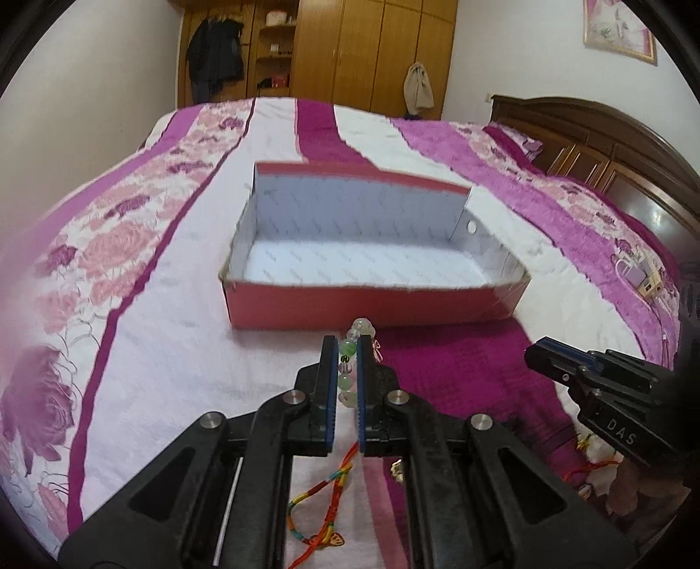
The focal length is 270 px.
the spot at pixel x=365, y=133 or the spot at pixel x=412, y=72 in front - the spot at pixel x=365, y=133
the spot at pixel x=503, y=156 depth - 1.17 m
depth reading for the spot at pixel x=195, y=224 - 0.30 m
